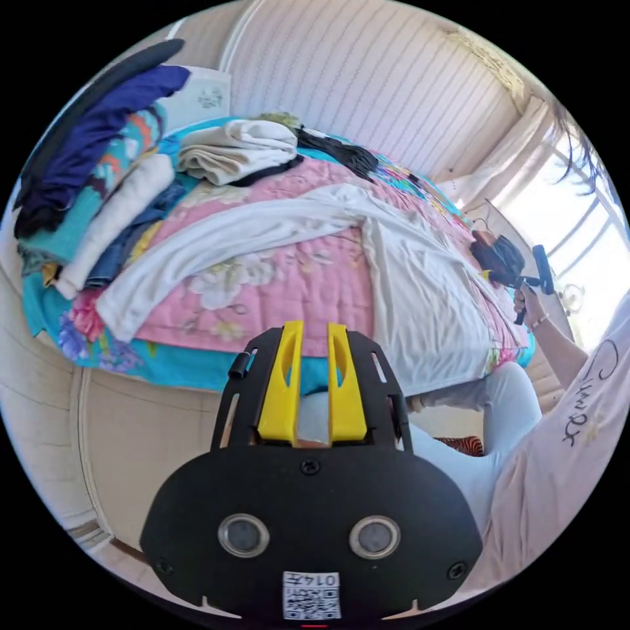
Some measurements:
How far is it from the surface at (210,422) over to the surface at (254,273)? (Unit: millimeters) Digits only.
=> 773
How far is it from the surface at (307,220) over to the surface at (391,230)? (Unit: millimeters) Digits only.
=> 276
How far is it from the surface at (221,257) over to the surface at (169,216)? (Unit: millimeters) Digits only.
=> 218
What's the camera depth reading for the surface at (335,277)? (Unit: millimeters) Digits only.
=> 350
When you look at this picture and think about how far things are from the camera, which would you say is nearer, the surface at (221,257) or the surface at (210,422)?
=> surface at (221,257)
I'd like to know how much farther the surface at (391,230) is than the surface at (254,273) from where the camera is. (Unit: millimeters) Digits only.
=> 204
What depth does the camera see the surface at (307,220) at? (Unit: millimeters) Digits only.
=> 387
